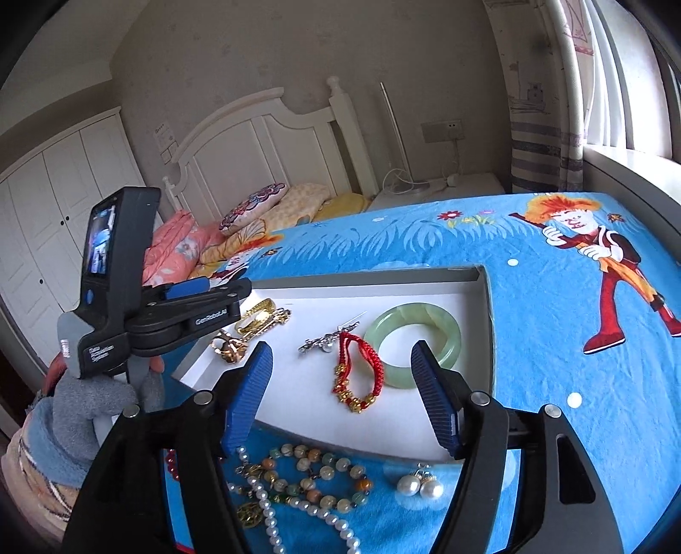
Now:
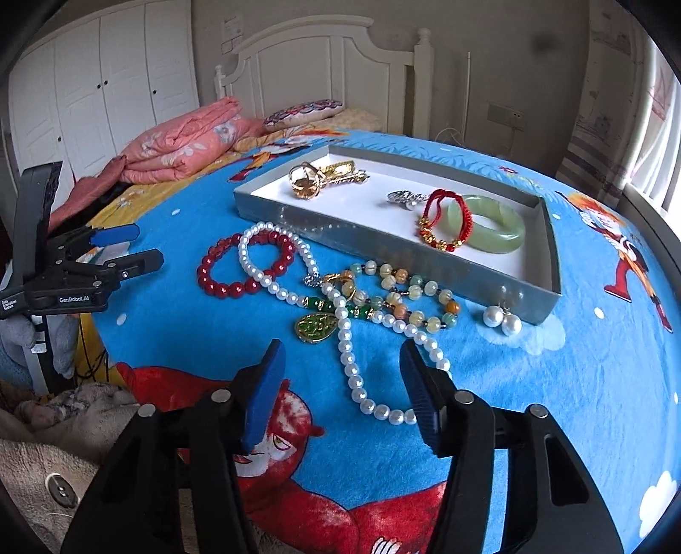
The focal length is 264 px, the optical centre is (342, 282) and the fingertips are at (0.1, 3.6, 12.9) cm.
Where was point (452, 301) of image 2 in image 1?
[363, 477]
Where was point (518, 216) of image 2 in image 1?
[452, 313]
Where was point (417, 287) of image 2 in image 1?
[328, 468]
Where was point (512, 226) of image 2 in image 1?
[446, 330]
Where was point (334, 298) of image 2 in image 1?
[257, 491]
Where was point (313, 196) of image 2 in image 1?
[241, 358]
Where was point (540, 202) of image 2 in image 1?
[481, 272]
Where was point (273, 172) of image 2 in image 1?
[198, 345]
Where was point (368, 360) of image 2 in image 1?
[293, 539]
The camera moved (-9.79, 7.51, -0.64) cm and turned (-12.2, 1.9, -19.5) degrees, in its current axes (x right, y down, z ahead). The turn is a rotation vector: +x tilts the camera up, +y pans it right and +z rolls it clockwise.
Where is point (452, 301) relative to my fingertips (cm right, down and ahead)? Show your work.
Same point in image 1: (363, 477)
Lens distortion: too large to triangulate
Depth ≈ 15.3 cm
Right of the camera ≈ 6.8 cm
Down from the camera ≈ 1.2 cm
From the fingertips = (right, down, depth) − fingertips = (6.8, 1.2, 15.3) − (0.1, 3.6, 12.9) = (6.7, -2.4, 2.4) cm
Between the fingers? no
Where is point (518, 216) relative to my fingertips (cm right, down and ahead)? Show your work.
Same point in image 1: (452, 313)
Lens distortion: too large to triangulate
Depth ≈ 20.3 cm
Right of the camera ≈ 16.7 cm
Down from the camera ≈ -6.2 cm
From the fingertips = (right, down, depth) − fingertips = (16.7, -6.2, 20.3) − (0.1, 3.6, 12.9) = (16.6, -9.8, 7.4) cm
Between the fingers? no
